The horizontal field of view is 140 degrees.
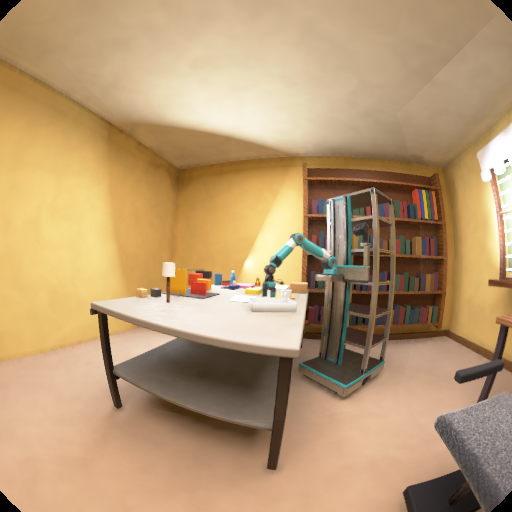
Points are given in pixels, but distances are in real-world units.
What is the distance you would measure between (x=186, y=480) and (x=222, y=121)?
3.101 metres

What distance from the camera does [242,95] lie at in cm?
168.5

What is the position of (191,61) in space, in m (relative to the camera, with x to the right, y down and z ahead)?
(-0.552, -1.665, 1.180)

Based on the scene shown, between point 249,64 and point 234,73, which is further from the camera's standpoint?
point 234,73

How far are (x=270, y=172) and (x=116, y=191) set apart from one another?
223.3 cm

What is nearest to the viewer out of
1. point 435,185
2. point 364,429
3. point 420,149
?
point 364,429

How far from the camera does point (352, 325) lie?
238.9 cm

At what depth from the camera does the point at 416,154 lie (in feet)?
7.169

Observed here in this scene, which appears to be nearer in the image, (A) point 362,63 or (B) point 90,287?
(A) point 362,63

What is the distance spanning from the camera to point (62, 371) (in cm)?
103.7

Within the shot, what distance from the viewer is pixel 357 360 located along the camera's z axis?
5.402 feet

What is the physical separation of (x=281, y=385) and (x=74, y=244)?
2348 mm

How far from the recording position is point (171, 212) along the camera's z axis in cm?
337.2

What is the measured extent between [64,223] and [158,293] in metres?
1.418

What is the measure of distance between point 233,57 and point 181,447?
2.721 meters

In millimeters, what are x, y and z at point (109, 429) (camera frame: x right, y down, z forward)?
(-850, 1006, 696)

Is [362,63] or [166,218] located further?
[166,218]

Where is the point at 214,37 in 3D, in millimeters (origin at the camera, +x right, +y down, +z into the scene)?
(-316, -1665, 945)

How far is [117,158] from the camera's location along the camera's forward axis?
2.092m

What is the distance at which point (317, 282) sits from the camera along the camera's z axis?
270.9 centimetres

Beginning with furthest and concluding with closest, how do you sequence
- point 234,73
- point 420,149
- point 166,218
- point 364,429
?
point 166,218, point 420,149, point 234,73, point 364,429

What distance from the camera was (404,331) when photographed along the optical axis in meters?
2.388

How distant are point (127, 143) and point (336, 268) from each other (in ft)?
9.729
